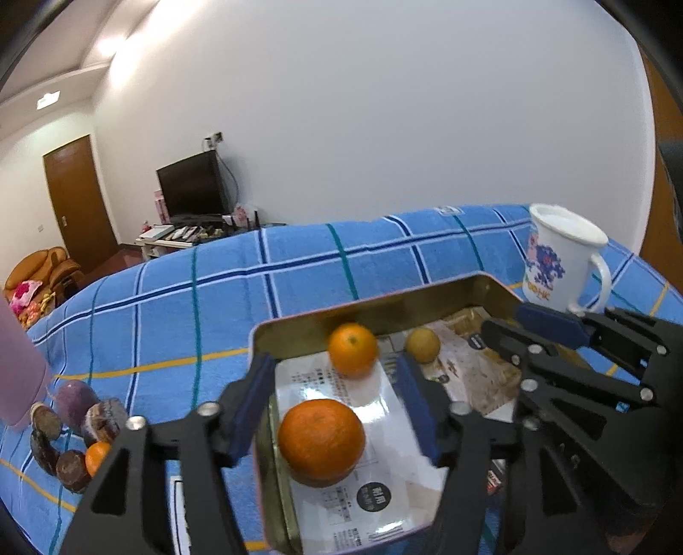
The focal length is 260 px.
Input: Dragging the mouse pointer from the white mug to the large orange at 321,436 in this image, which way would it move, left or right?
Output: left
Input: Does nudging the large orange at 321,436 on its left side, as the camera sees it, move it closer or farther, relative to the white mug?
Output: closer
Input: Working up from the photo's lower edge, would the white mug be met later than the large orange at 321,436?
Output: yes
